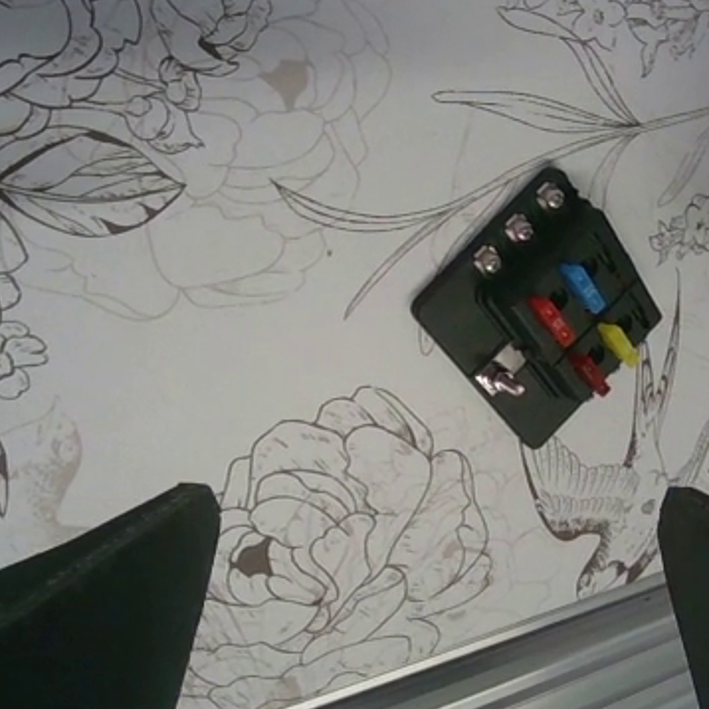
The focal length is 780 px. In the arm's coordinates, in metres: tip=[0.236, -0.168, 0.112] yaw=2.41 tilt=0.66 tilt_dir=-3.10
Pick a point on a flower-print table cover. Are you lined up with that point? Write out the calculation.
Flower-print table cover: pixel (145, 181)
Spot straight below the gripper: (250, 334)
Gap right in the image ≈ -0.023 m
Gap up in the image ≈ 0.048 m
Image right, in the arm's axes = (cos(yaw), sin(yaw)) = (cos(2.41), sin(2.41)) = (-0.744, 0.668)
Image up, in the arm's axes = (-sin(yaw), cos(yaw)) = (-0.668, -0.744)
Move = gap right * image right + gap up * image up = -0.023 * (-0.744, 0.668) + 0.048 * (-0.668, -0.744) = (-0.015, -0.051) m
Target = tip + move = (0.236, -0.168) + (-0.015, -0.051) = (0.221, -0.219) m
Distance to move = sqrt((-0.015)^2 + (-0.051)^2) = 0.053 m
Lined up (within 0.02 m)? 0.053 >= 0.02, so no
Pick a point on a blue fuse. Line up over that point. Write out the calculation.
Blue fuse: pixel (575, 276)
Spot straight below the gripper: (250, 334)
Gap right in the image ≈ 0.100 m
Gap up in the image ≈ 0.012 m
Image right, in the arm's axes = (cos(yaw), sin(yaw)) = (cos(2.41), sin(2.41)) = (-0.744, 0.668)
Image up, in the arm's axes = (-sin(yaw), cos(yaw)) = (-0.668, -0.744)
Move = gap right * image right + gap up * image up = 0.100 * (-0.744, 0.668) + 0.012 * (-0.668, -0.744) = (-0.082, 0.058) m
Target = tip + move = (0.236, -0.168) + (-0.082, 0.058) = (0.154, -0.110) m
Distance to move = sqrt((-0.082)^2 + 0.058^2) = 0.100 m
Lined up before the move (within 0.02 m)? 0.100 >= 0.02, so no
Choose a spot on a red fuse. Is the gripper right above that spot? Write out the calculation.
Red fuse: pixel (545, 309)
Spot straight below the gripper: (250, 334)
Gap right in the image ≈ 0.088 m
Gap up in the image ≈ 0.002 m
Image right, in the arm's axes = (cos(yaw), sin(yaw)) = (cos(2.41), sin(2.41)) = (-0.744, 0.668)
Image up, in the arm's axes = (-sin(yaw), cos(yaw)) = (-0.668, -0.744)
Move = gap right * image right + gap up * image up = 0.088 * (-0.744, 0.668) + 0.002 * (-0.668, -0.744) = (-0.067, 0.057) m
Target = tip + move = (0.236, -0.168) + (-0.067, 0.057) = (0.169, -0.111) m
Distance to move = sqrt((-0.067)^2 + 0.057^2) = 0.088 m
Lined up (within 0.02 m)? 0.088 >= 0.02, so no
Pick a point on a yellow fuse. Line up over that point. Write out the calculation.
Yellow fuse: pixel (614, 339)
Spot straight below the gripper: (250, 334)
Gap right in the image ≈ 0.120 m
Gap up in the image ≈ -0.014 m
Image right, in the arm's axes = (cos(yaw), sin(yaw)) = (cos(2.41), sin(2.41)) = (-0.744, 0.668)
Image up, in the arm's axes = (-sin(yaw), cos(yaw)) = (-0.668, -0.744)
Move = gap right * image right + gap up * image up = 0.120 * (-0.744, 0.668) + (-0.014) * (-0.668, -0.744) = (-0.080, 0.091) m
Target = tip + move = (0.236, -0.168) + (-0.080, 0.091) = (0.156, -0.077) m
Distance to move = sqrt((-0.080)^2 + 0.091^2) = 0.121 m
Lined up before the move (within 0.02 m)? 0.121 >= 0.02, so no
